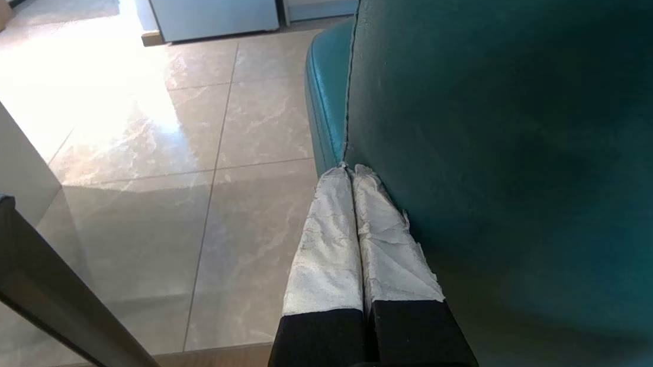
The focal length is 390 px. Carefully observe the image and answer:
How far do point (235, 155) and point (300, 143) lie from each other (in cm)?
22.9

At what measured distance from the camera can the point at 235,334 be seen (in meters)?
0.83

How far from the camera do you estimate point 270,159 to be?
1.30 metres

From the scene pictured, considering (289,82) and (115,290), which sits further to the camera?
(289,82)

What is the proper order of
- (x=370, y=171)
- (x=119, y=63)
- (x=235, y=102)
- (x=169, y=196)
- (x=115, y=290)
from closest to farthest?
(x=370, y=171), (x=115, y=290), (x=169, y=196), (x=235, y=102), (x=119, y=63)

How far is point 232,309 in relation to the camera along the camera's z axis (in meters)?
0.87

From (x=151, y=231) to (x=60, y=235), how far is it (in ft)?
0.89

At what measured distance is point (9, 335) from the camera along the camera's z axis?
84.5cm

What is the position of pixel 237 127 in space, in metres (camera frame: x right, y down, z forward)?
(-0.340, -0.211, 1.460)

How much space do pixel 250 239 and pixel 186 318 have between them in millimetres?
260

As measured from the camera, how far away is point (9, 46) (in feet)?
7.46

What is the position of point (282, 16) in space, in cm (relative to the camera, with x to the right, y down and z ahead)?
(-24.4, -91.1, 212.8)

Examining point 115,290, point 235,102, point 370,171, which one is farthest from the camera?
point 235,102

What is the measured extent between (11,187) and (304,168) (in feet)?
2.71

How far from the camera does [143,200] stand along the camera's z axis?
1.17 metres

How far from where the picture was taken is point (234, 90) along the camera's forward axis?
168.8cm

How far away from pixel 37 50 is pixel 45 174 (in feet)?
4.93

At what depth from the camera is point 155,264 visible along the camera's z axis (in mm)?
982

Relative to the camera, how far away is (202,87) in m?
1.73

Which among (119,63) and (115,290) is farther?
(119,63)

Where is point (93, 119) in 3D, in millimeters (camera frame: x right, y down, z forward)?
(-966, -263, 1566)

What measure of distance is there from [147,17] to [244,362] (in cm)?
196.0

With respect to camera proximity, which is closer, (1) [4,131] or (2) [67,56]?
(1) [4,131]
